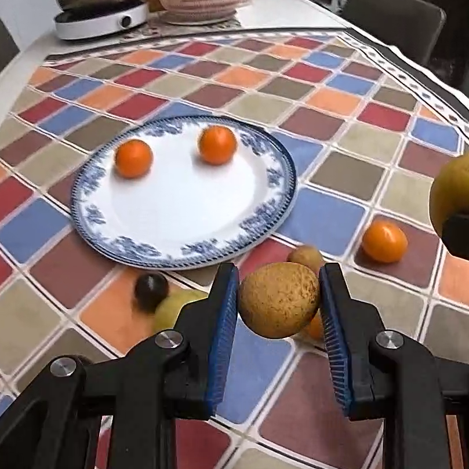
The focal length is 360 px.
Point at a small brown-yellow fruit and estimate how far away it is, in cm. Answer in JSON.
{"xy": [277, 300], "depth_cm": 10.0}
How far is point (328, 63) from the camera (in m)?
0.61
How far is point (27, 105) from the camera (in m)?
0.47
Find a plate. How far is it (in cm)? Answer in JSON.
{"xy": [190, 214], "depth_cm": 30.7}
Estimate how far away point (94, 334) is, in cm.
21.2
